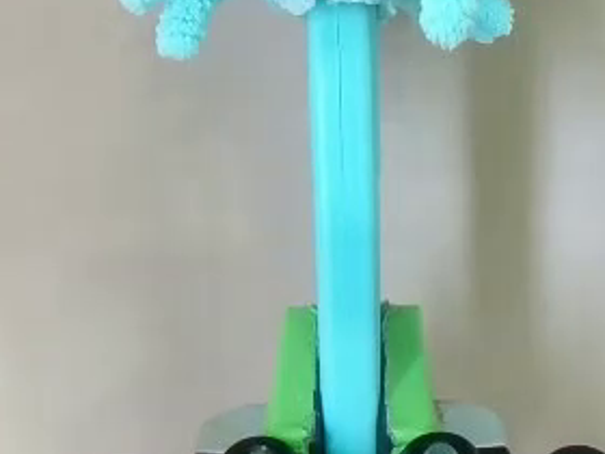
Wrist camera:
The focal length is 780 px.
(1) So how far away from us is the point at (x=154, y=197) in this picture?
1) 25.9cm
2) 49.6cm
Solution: 1
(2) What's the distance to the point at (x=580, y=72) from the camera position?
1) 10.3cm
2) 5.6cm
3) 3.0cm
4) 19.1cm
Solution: 4
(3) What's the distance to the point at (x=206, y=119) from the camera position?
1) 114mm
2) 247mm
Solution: 2
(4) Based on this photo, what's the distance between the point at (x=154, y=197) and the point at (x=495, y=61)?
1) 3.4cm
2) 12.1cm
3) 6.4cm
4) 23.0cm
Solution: 2
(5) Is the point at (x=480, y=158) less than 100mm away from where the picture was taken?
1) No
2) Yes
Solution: 1
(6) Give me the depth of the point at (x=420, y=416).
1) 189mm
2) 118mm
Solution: 2
